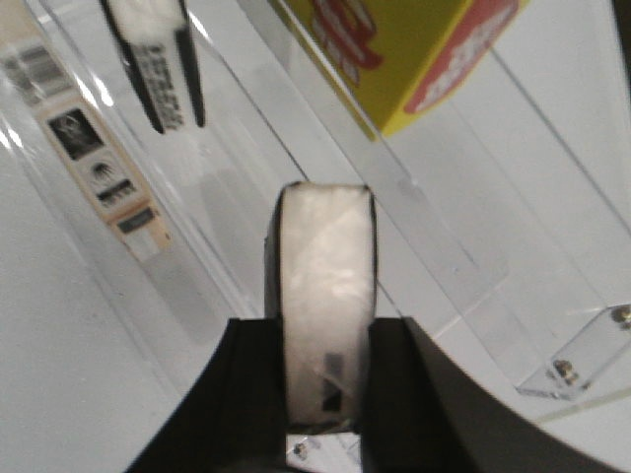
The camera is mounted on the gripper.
(1) Is the spot at pixel (x=524, y=50) further back in the scene than the spot at pixel (x=342, y=83)?
(A) Yes
(B) No
Solution: A
(2) How far does the spot at pixel (x=50, y=399) lie from the point of view of this shot?
(A) 268 mm
(B) 542 mm
(C) 1096 mm
(D) 2215 mm
Solution: A
(3) Need the closer of the spot at pixel (x=22, y=443) and the spot at pixel (x=244, y=429) to the camera.
(A) the spot at pixel (x=244, y=429)
(B) the spot at pixel (x=22, y=443)
Solution: A
